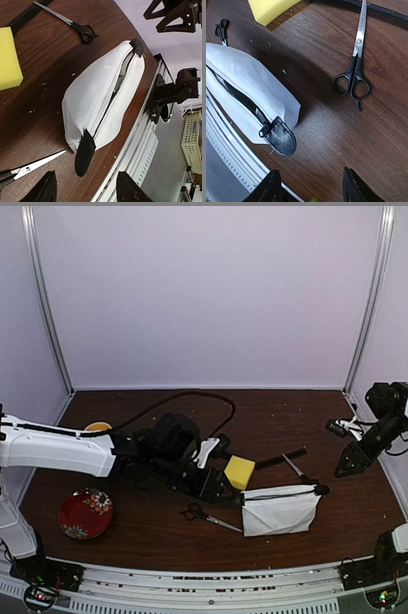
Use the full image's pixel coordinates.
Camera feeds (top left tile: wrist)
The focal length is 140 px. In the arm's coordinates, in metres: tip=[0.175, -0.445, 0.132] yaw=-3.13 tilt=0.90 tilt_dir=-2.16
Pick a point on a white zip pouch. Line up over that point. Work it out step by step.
White zip pouch: pixel (102, 96)
Going straight down, the gripper lands at: (39, 159)
Error right in the image ≈ 0.037 m
Error up in the image ≈ 0.077 m
Image right, in the arm's axes = (cos(yaw), sin(yaw)) = (cos(-3.13), sin(-3.13)) = (-1.000, -0.012)
Image up, in the arm's axes = (-sin(yaw), cos(yaw)) = (0.012, -1.000)
Move = error right × image right + error up × image up = 0.037 × (-1.000, -0.012) + 0.077 × (0.012, -1.000) = (-0.036, -0.077) m
Goal = tip + move = (0.175, -0.445) + (-0.036, -0.077) = (0.139, -0.522) m
Distance to move = √((-0.036)² + (-0.077)²) = 0.085 m
Lined up already (within 0.02 m)? 0.085 ≥ 0.02, so no
